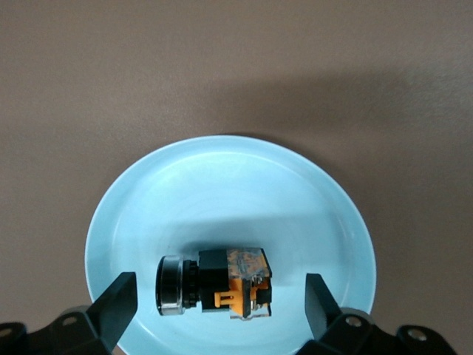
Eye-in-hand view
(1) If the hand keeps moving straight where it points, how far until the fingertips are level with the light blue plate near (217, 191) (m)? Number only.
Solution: 0.022
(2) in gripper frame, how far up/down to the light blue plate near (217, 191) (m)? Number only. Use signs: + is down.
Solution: -0.053
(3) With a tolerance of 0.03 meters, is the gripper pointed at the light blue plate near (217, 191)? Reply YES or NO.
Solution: NO
